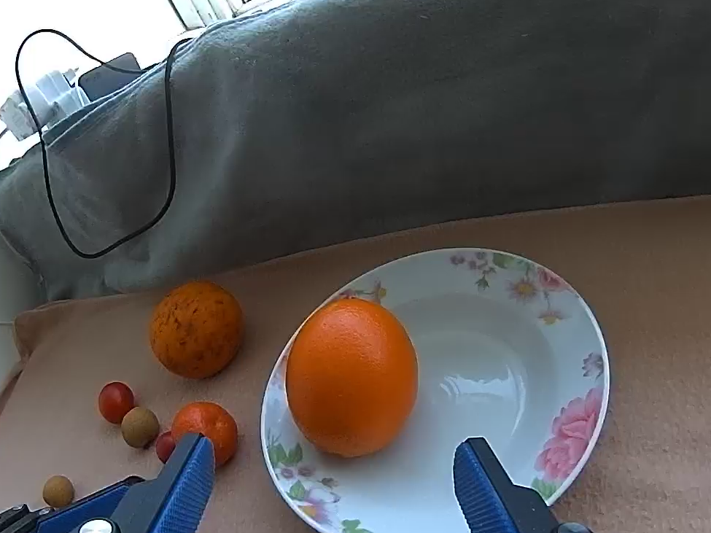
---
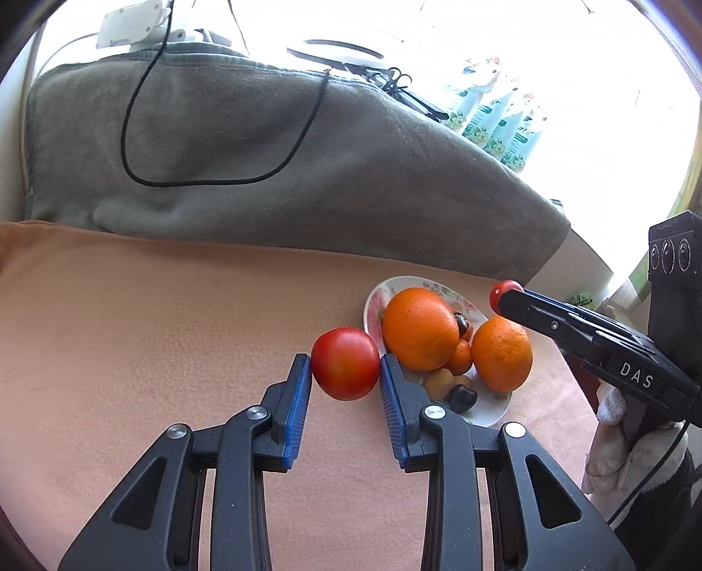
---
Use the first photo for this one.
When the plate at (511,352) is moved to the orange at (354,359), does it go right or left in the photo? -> left
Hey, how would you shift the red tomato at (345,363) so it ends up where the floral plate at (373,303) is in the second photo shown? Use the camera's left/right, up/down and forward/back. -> 2.5 cm to the right, 1.9 cm up and 13.7 cm forward
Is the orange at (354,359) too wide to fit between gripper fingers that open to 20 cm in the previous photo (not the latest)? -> no
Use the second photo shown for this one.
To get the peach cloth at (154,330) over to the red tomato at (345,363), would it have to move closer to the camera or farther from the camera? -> closer
